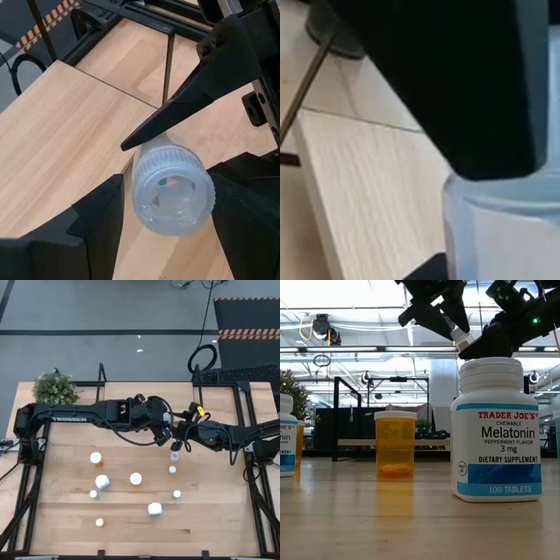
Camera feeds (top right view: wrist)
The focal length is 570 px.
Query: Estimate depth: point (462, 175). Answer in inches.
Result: 2.9 inches
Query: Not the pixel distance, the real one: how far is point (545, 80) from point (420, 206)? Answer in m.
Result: 0.309 metres
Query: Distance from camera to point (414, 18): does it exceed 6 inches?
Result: no
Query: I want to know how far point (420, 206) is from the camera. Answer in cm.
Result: 37.1 centimetres
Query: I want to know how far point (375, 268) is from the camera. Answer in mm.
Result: 314 millimetres
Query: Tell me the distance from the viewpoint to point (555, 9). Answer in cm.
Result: 10.2 centimetres
